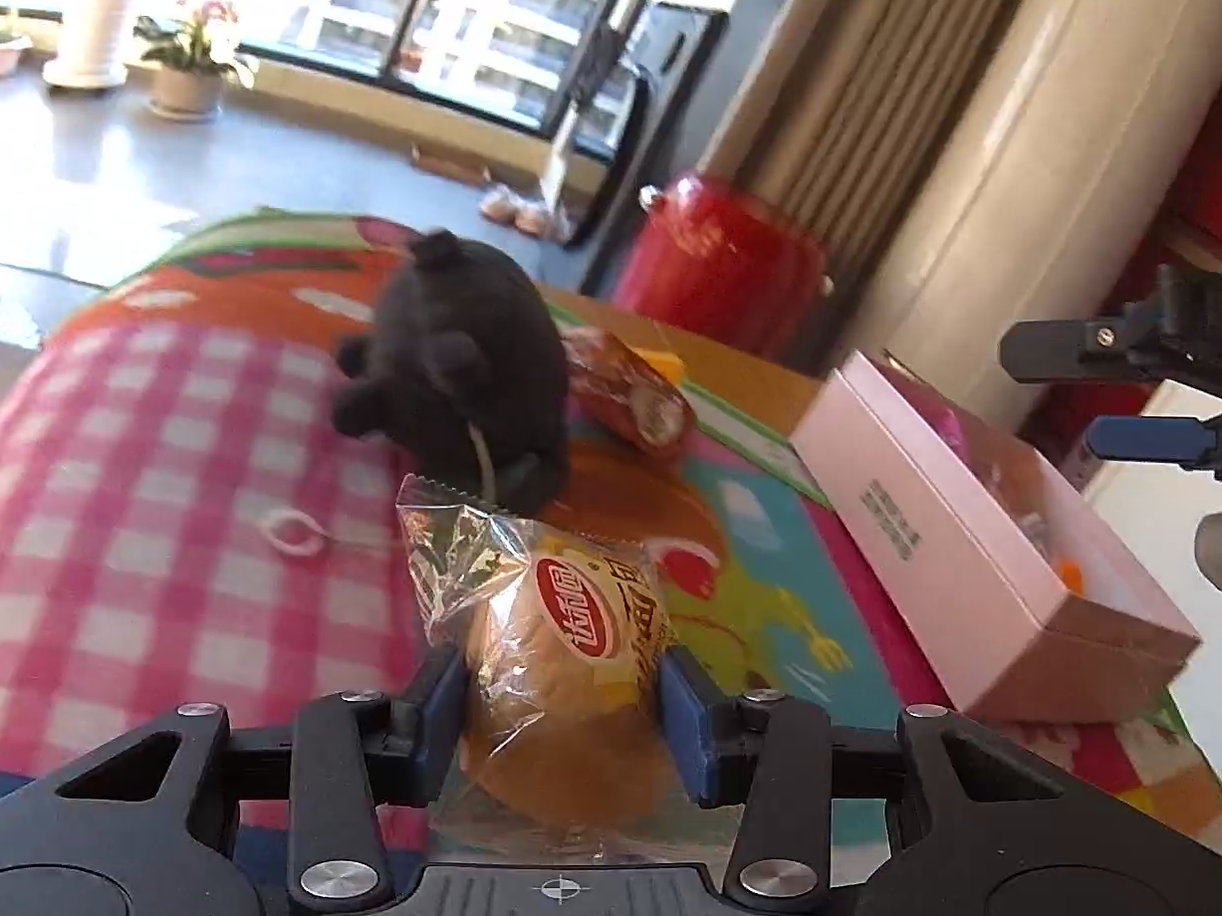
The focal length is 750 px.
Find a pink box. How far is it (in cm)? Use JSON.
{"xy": [1006, 636], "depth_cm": 24.8}
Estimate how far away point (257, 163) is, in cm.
190.4
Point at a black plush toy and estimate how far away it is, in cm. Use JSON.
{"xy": [458, 371], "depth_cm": 22.1}
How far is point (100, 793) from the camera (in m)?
0.07
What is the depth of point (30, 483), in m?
0.19
